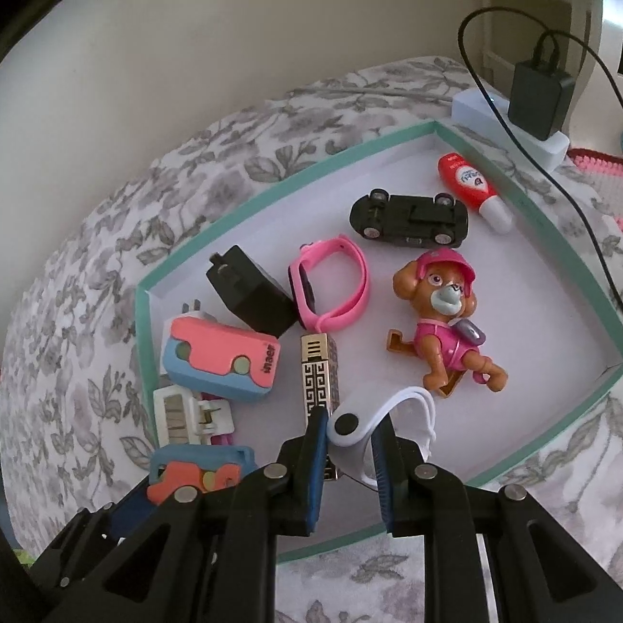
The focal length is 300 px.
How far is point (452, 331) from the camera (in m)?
0.14
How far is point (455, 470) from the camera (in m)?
0.14
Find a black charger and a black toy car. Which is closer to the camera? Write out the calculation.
Black charger: pixel (249, 292), depth ≈ 14.4 cm
Black toy car: pixel (410, 221), depth ≈ 16.5 cm
Compare the depths: 14.4 < 16.5
Closer to the camera: black charger
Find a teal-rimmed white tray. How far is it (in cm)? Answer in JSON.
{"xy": [141, 330], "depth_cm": 19.2}
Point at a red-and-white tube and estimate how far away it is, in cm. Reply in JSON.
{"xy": [472, 190], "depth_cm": 16.9}
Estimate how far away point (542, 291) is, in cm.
15.8
